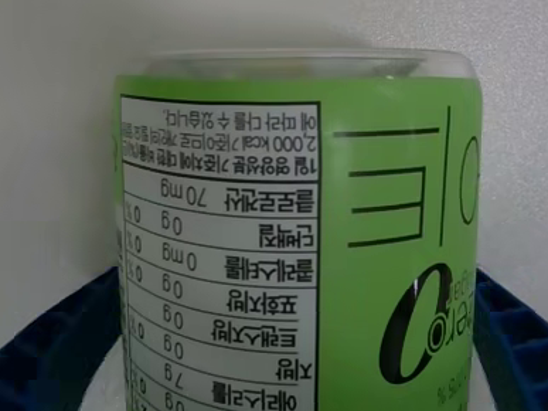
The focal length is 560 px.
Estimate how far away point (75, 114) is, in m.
0.131
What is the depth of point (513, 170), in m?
0.132
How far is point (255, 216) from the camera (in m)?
0.072
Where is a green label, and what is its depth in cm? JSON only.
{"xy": [293, 316], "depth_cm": 7.3}
